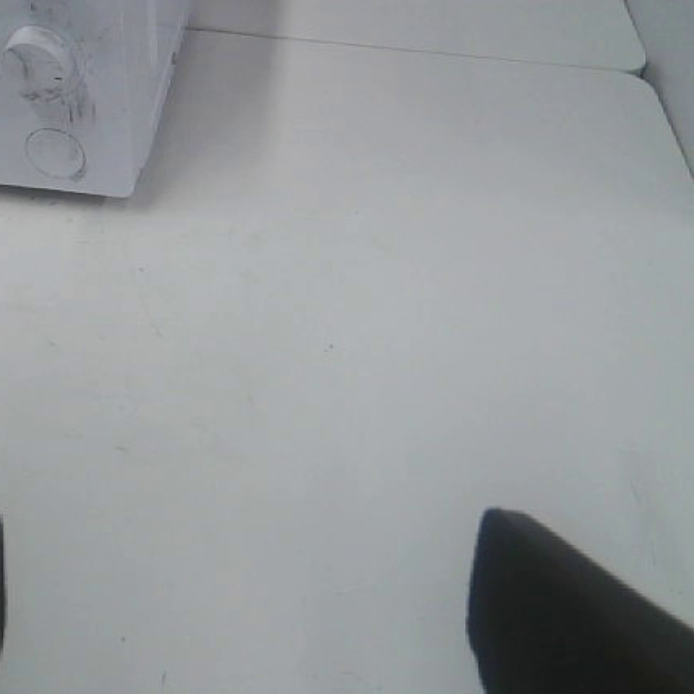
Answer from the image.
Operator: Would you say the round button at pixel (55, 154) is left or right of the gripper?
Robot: The round button at pixel (55, 154)? left.
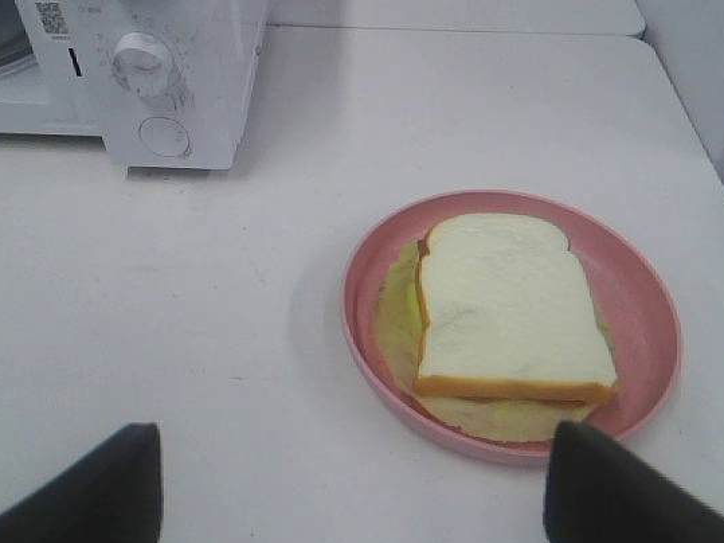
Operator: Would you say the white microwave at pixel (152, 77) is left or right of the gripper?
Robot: The white microwave at pixel (152, 77)? left.
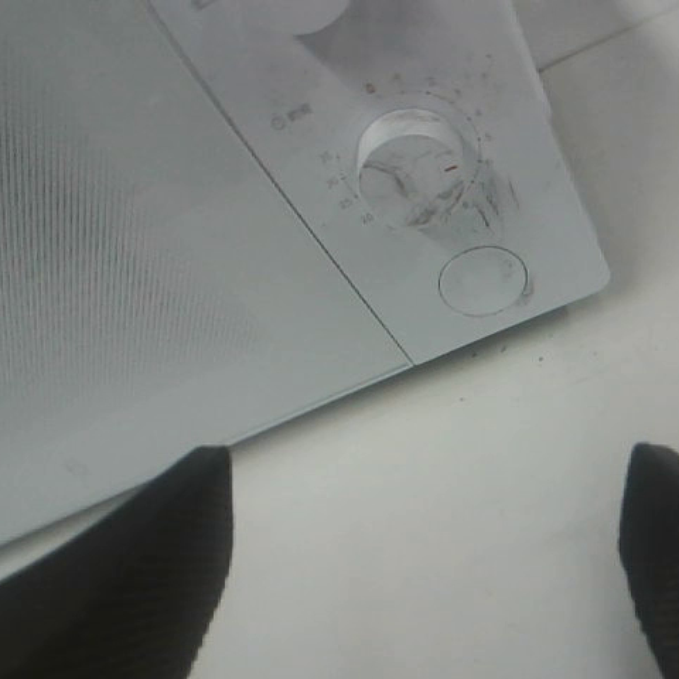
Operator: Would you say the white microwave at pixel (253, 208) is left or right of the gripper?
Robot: The white microwave at pixel (253, 208)? left.
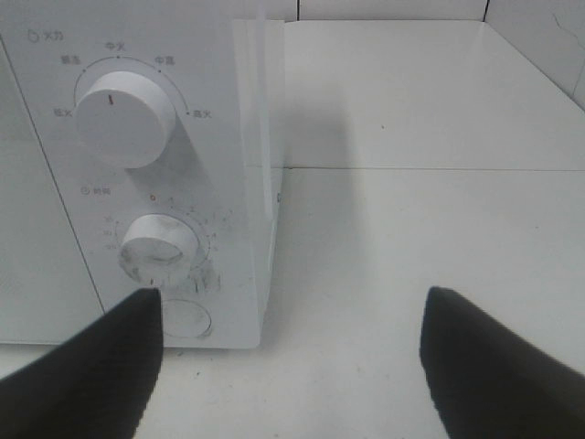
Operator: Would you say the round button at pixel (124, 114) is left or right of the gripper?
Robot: The round button at pixel (124, 114)? left.
